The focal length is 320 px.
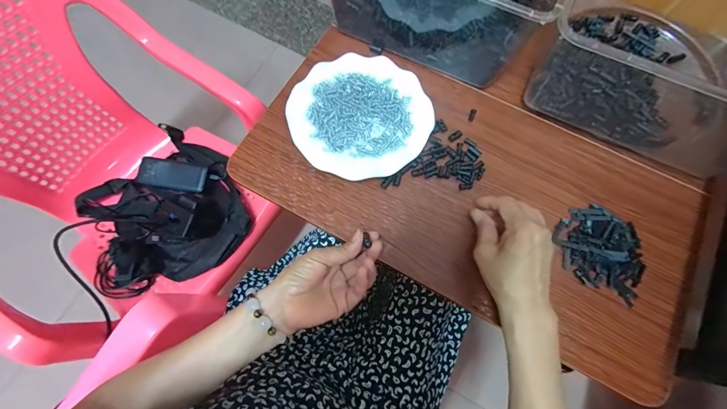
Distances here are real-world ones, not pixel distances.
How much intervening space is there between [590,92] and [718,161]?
0.19 metres

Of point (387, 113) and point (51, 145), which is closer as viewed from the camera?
point (387, 113)

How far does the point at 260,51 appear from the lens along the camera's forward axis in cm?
106.9

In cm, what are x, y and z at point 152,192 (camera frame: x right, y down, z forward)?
(-42.1, -2.3, 64.7)

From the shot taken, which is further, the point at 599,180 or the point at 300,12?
the point at 300,12

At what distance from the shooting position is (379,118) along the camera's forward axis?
442mm

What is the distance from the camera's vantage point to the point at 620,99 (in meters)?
0.43

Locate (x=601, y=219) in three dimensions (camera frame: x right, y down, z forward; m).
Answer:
(0.298, 0.019, 0.404)

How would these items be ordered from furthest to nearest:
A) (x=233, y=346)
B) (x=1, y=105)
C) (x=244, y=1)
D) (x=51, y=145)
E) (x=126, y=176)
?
(x=244, y=1), (x=126, y=176), (x=51, y=145), (x=1, y=105), (x=233, y=346)

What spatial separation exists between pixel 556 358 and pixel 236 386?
35.4 centimetres

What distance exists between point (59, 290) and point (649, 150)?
3.210 ft

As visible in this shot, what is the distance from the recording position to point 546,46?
47.0 centimetres

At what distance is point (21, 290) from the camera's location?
1.830ft

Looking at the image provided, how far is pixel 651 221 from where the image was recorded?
41.2 centimetres

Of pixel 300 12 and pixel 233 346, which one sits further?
pixel 300 12

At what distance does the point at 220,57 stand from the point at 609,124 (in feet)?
3.50

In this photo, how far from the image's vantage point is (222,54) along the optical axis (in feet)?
3.44

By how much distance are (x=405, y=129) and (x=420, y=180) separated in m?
0.07

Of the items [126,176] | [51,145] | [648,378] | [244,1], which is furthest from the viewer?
[244,1]

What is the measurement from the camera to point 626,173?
43.5 centimetres

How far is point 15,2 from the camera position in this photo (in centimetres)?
42.7

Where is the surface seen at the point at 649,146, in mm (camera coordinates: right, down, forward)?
(383, -78, 433)

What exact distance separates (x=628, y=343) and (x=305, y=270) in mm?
376
